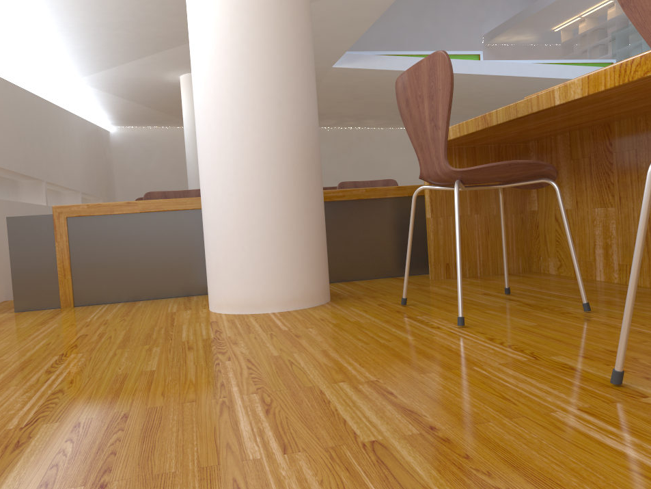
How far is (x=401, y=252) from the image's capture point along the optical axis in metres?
2.75

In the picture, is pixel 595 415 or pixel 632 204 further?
pixel 632 204

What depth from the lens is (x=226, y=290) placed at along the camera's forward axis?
1982 mm

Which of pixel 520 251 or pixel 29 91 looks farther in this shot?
pixel 29 91

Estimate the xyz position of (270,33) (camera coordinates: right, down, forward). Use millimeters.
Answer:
(-176, -668, 1921)

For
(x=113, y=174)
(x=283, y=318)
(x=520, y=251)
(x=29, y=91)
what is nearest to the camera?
(x=283, y=318)

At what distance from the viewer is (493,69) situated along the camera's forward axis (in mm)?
9517

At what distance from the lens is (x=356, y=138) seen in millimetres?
13934

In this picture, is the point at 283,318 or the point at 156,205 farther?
the point at 156,205

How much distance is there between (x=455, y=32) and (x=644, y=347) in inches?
568

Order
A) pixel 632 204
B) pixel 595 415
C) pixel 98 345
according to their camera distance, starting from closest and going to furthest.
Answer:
pixel 595 415
pixel 98 345
pixel 632 204

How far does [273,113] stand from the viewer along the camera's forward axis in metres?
1.93

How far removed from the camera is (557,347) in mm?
1239

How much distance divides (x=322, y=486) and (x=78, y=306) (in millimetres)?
2037

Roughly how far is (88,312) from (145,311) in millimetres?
241

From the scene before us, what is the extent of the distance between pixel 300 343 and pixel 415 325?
12.6 inches

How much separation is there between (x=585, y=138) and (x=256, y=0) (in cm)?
126

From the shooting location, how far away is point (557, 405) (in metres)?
0.89

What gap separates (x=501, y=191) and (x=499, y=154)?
0.74m

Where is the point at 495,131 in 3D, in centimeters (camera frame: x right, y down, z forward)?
(59, -39, 210)

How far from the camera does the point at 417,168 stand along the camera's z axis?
14.3 metres

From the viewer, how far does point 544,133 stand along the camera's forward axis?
2269 mm

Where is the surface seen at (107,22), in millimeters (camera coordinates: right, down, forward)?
(-2326, -2371, 6475)
